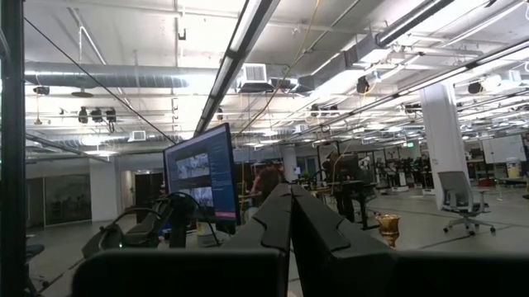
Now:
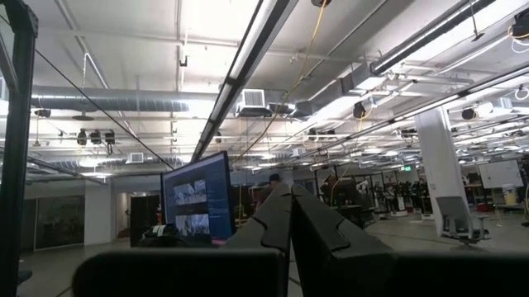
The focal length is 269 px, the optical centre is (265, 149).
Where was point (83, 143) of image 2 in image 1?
[85, 121]
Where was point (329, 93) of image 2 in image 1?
[332, 67]
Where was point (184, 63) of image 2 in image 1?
[183, 37]
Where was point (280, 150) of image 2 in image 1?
[282, 127]
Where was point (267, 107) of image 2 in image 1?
[269, 82]
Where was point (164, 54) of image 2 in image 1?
[162, 27]
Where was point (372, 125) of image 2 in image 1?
[375, 100]
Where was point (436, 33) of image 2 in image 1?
[445, 1]
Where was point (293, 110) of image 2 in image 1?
[295, 85]
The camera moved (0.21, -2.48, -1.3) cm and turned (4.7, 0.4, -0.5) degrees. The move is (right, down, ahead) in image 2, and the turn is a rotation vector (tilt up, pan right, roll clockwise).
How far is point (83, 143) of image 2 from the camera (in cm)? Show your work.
In image 1: (85, 121)
Lens distortion: small
Corrected for the turn = (85, 121) rotated by (-4.7, -0.4, 0.5) degrees = (83, 142)
Shift in y = 142 - 143 = -1 px, too small to triangulate
Depth by eye ≈ 460.5 cm
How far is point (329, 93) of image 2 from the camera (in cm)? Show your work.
In image 1: (332, 67)
Lens distortion: small
Corrected for the turn = (332, 67) rotated by (-4.7, -0.4, 0.5) degrees = (329, 91)
Shift in y = 91 - 93 = -2 px, too small to triangulate
Depth by eye ≈ 396.7 cm
